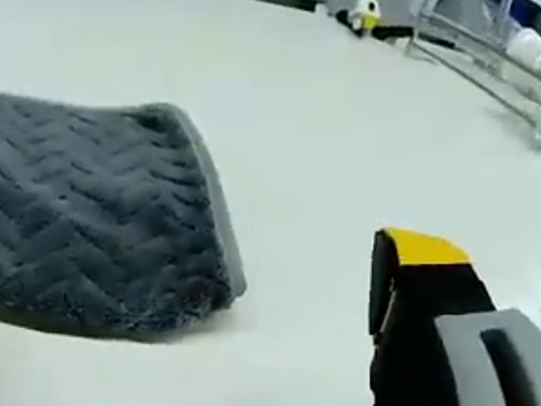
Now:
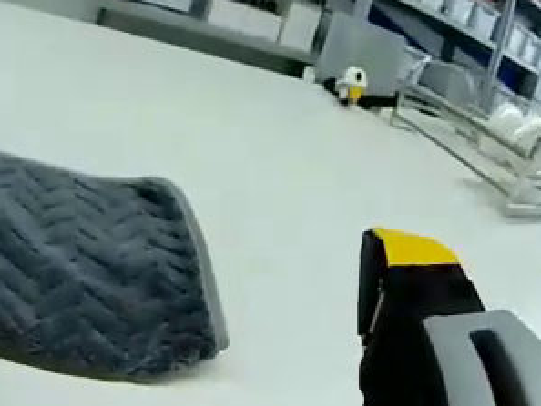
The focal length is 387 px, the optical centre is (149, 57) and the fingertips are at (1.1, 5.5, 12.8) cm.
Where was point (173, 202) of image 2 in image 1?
[178, 128]
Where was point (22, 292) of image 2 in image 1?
[3, 236]
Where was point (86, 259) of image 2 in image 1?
[78, 195]
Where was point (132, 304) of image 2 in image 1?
[131, 246]
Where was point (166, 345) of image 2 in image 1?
[171, 292]
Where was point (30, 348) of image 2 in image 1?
[7, 302]
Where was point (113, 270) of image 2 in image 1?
[108, 206]
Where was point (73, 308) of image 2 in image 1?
[61, 252]
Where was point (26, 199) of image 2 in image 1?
[12, 135]
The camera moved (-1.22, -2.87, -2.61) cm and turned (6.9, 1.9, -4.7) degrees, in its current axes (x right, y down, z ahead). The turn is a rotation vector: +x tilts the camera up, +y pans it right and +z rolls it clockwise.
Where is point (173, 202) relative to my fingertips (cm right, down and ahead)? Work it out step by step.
In image 1: (178, 128)
Lens distortion: too large to triangulate
Estimated depth ≈ 26.0 cm
Right of the camera ≈ 1.7 cm
Down from the camera ≈ 10.2 cm
From the fingertips = (right, down, depth) - fingertips = (1.7, 10.2, 26.0) - (1.1, 5.5, 12.8) = (0.6, 4.7, 13.2) cm
Between the fingers? no
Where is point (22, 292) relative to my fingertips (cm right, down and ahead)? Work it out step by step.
In image 1: (3, 236)
Lens distortion: significant, but it mostly cancels in the depth
Corrected for the turn = (3, 236) rotated by (-6.9, -1.9, 4.7) degrees = (-39, 285)
Parallax in x = -39 - 22 = -61 px
Pixels from centre = -39 - 149 = -188 px
Depth = (focal length · move right - pixels from centre · move ahead) / parallax = (387 · (-1.22) - (-188) · (-2.61)) / (-61) = (-472.14 - 490.68) / (-61) = -962.82 / (-61) = 15.8 cm
Right of the camera ≈ -6.3 cm
Down from the camera ≈ 11.6 cm
From the fingertips = (right, down, depth) - fingertips = (-6.3, 11.6, 15.8) - (1.1, 5.5, 12.8) = (-7.4, 6.1, 3.0) cm
Between the fingers? no
